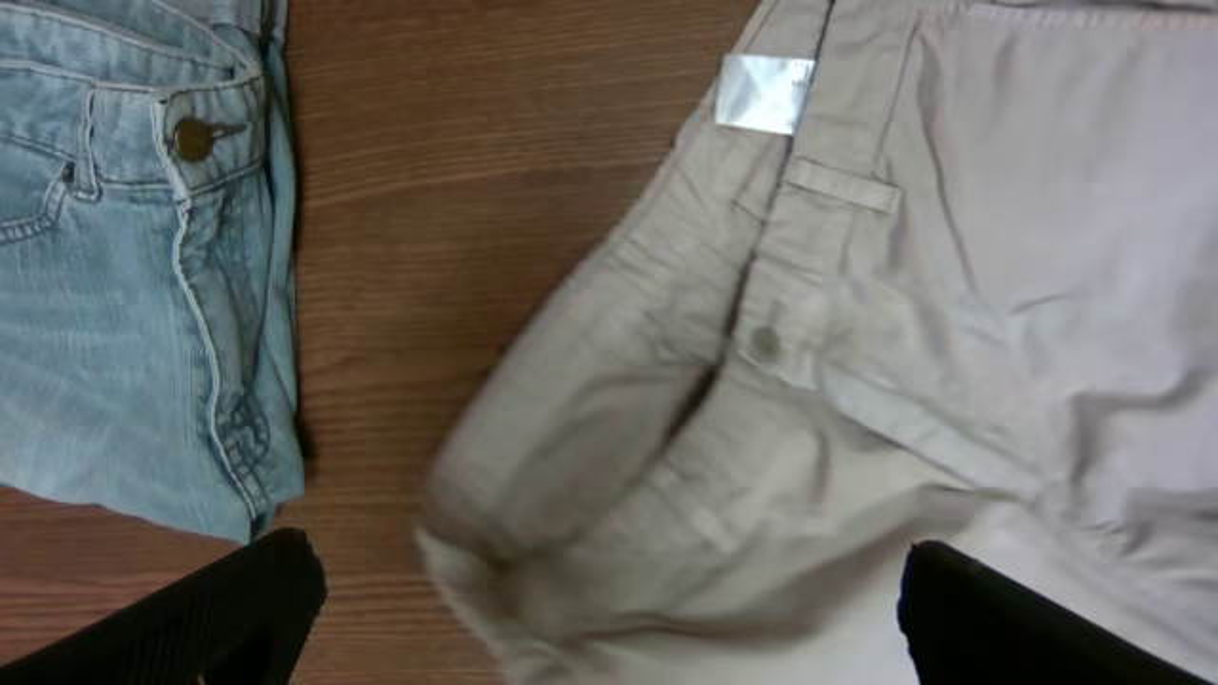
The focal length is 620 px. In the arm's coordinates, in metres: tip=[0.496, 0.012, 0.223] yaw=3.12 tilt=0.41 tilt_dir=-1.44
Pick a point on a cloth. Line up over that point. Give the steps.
Cloth: at (149, 292)
Where the gripper would land: (637, 385)
Gap right in the picture: about -0.217 m
Gap up in the picture: about 0.044 m
Picture right, in the arm's axes = (cos(yaw), sin(yaw)) = (cos(3.12), sin(3.12)) = (-1.000, 0.022)
Picture up, in the arm's axes = (-sin(yaw), cos(yaw)) = (-0.022, -1.000)
Move = gap right * picture right + gap up * picture up = -0.217 * (-1.000, 0.022) + 0.044 * (-0.022, -1.000) = (0.216, -0.049) m
New position = tip + move = (0.496, 0.012) + (0.216, -0.049) = (0.712, -0.037) m
Distance to move = sqrt(0.216^2 + (-0.049)^2) = 0.221 m
Lined up already (within 0.02 m)? 0.221 >= 0.02, so no
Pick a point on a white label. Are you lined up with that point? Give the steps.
White label: at (764, 82)
Where the gripper would land: (637, 385)
Gap right in the picture: about 0.061 m
Gap up in the picture: about 0.153 m
Picture right, in the arm's axes = (cos(yaw), sin(yaw)) = (cos(3.12), sin(3.12)) = (-1.000, 0.022)
Picture up, in the arm's axes = (-sin(yaw), cos(yaw)) = (-0.022, -1.000)
Move = gap right * picture right + gap up * picture up = 0.061 * (-1.000, 0.022) + 0.153 * (-0.022, -1.000) = (-0.064, -0.152) m
New position = tip + move = (0.496, 0.012) + (-0.064, -0.152) = (0.432, -0.140) m
Distance to move = sqrt((-0.064)^2 + (-0.152)^2) = 0.165 m
Lined up (within 0.02 m)? 0.165 >= 0.02, so no
